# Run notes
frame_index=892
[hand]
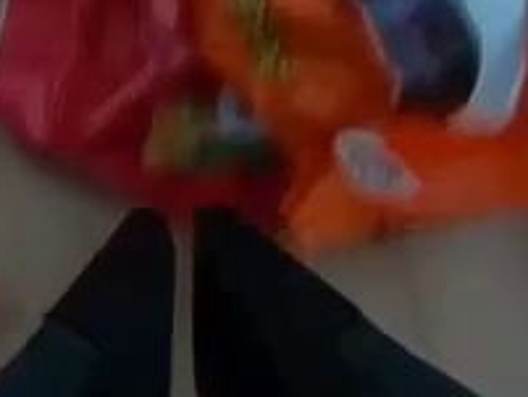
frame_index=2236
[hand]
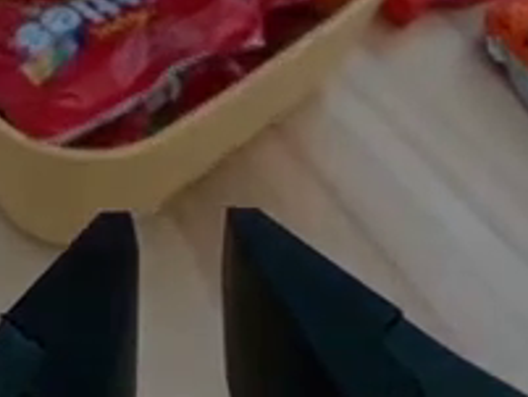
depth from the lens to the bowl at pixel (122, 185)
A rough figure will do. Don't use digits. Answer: Eight inches
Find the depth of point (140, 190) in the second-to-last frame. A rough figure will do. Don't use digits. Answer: Five inches
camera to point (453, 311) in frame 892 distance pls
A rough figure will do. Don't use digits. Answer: Five inches
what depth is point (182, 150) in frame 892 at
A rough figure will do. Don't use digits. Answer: Four inches
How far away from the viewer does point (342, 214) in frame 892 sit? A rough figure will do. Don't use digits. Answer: Four inches
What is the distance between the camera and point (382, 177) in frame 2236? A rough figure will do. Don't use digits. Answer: Eleven inches
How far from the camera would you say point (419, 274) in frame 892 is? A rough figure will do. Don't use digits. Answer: Five inches
